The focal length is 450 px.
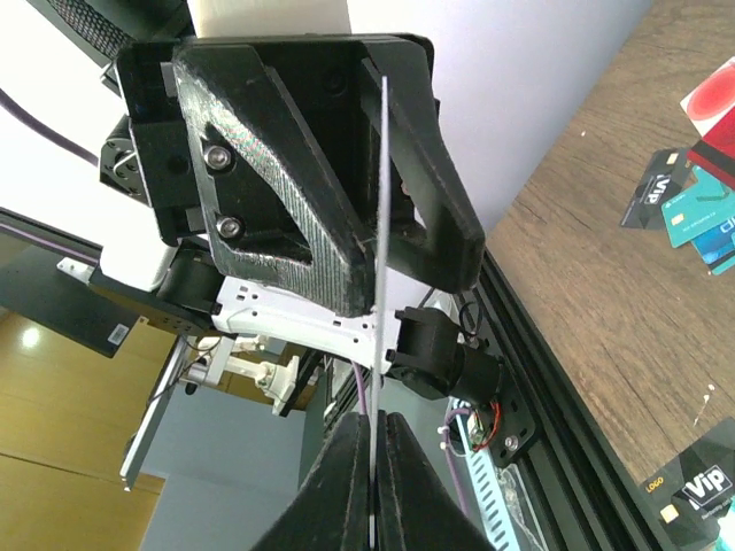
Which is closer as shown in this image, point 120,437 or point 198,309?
point 198,309

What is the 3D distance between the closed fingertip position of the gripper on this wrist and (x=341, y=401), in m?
1.00

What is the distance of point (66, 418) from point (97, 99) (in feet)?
11.03

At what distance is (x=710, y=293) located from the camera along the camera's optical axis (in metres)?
0.35

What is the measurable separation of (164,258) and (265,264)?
30.5 cm

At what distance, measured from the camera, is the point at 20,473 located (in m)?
2.92

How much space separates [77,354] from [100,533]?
1.33 meters

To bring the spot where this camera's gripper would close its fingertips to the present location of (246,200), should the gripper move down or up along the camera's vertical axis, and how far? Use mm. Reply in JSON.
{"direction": "up", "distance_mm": 56}

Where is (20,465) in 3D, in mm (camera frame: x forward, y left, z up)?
(2941, 2287, -1260)

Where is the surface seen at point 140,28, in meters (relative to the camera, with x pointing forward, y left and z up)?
(0.174, 0.088, 0.097)

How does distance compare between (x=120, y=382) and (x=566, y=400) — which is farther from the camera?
(x=120, y=382)

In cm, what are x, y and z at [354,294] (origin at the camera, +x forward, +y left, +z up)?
(8.6, 0.2, -0.4)

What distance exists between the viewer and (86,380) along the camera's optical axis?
3.38 metres

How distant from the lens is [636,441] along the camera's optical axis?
35.4 cm

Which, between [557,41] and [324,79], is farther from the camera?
[557,41]

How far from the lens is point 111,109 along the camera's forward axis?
25.34 inches

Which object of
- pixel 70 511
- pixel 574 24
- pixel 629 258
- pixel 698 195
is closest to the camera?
pixel 698 195

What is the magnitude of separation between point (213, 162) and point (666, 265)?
40.9cm

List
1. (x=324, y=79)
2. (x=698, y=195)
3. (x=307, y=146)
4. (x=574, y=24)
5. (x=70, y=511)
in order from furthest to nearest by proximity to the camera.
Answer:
(x=70, y=511)
(x=574, y=24)
(x=698, y=195)
(x=324, y=79)
(x=307, y=146)

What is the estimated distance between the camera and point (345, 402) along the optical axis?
1.04m

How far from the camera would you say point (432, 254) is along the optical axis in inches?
4.19

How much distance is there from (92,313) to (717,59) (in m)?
0.96

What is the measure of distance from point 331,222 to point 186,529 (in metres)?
3.71

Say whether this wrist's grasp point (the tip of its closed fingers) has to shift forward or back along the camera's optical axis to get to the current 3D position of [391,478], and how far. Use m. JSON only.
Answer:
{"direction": "back", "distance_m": 0.028}

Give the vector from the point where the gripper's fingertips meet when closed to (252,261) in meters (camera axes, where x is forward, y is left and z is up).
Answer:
(0.029, 0.033, 0.038)

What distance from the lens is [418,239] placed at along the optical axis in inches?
4.54

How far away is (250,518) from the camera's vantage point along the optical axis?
10.670 feet
